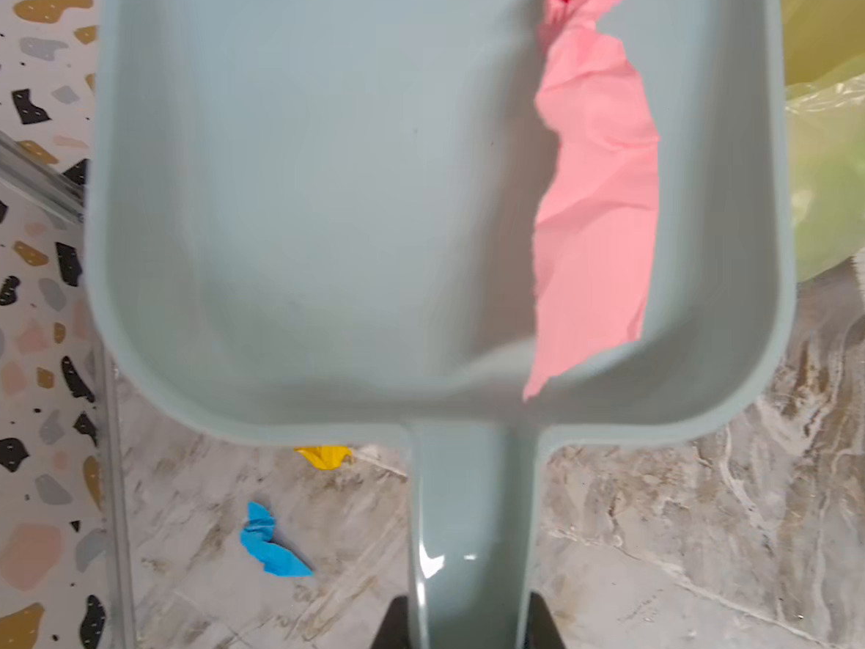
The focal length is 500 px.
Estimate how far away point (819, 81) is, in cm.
19.3
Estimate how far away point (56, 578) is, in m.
0.476
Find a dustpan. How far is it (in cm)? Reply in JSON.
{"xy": [325, 153], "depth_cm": 10.2}
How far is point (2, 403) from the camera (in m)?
0.485
